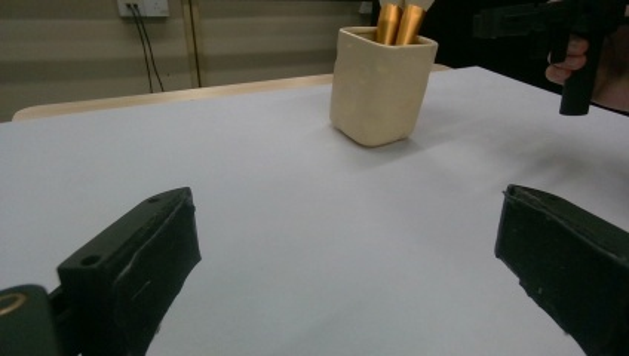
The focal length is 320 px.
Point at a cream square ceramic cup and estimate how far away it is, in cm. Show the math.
Pixel: (381, 85)
Edge pixels: (365, 146), (387, 44)
Apparent size = √((387 − 365)² + (146 − 44)²) = 104 px
True size ≈ 10.3 cm
Distance from the camera = focal length × true size / apparent size = 320 × 10.3 / 104 = 31.7 cm
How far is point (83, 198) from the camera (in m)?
0.251
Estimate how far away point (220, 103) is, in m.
0.415
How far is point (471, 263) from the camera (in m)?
0.230
